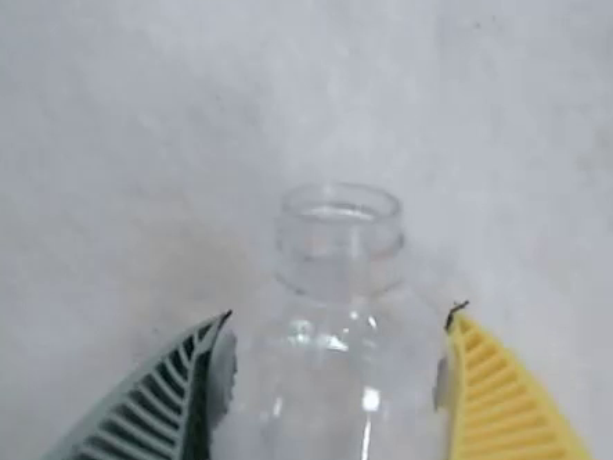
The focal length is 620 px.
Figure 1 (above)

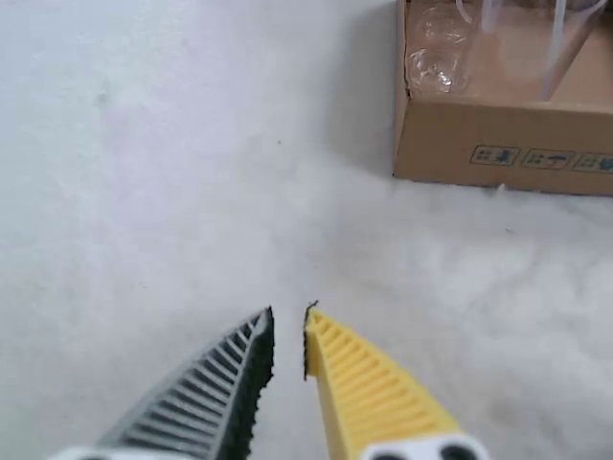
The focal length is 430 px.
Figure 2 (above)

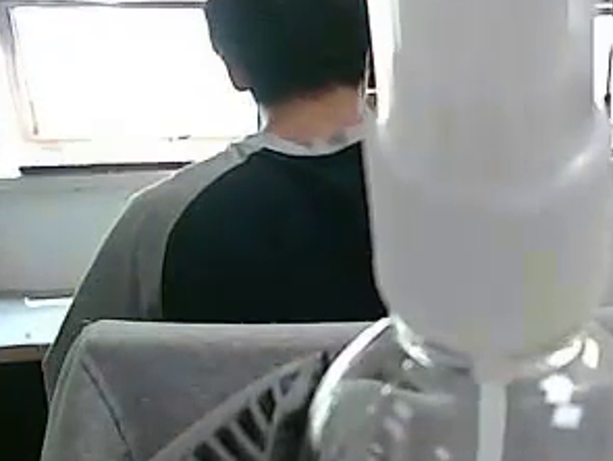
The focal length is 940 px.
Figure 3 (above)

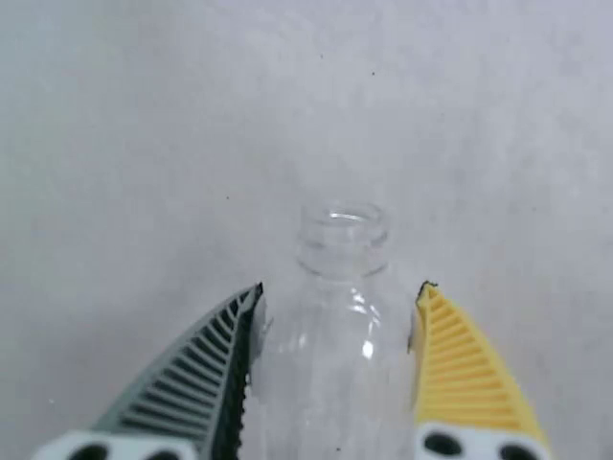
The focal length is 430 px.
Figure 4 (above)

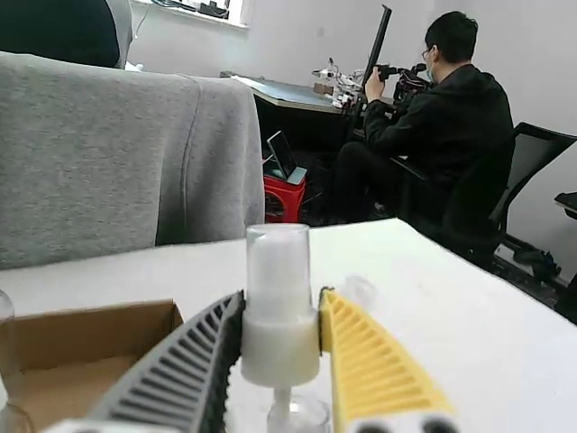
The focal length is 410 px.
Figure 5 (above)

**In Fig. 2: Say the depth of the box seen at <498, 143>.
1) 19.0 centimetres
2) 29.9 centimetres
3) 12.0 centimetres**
1

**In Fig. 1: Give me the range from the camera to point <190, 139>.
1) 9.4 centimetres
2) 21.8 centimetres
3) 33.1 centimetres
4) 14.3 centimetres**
4

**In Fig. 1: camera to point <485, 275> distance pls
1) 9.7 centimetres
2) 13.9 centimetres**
2

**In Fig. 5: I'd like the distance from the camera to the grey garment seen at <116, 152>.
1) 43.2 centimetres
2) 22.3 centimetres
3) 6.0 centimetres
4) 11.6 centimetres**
1

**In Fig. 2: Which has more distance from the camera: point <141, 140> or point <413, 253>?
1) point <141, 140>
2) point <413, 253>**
1

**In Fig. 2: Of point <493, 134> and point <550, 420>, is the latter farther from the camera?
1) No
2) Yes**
1

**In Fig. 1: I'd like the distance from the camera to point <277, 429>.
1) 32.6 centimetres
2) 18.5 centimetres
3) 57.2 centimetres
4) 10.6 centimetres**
4

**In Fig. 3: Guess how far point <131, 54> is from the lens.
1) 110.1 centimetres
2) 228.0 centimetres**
2

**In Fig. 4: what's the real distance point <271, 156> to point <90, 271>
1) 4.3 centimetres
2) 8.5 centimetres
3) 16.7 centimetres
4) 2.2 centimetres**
2

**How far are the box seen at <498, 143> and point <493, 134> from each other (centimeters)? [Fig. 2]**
0.7 centimetres.

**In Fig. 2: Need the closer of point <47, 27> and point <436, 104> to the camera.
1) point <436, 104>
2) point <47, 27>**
1

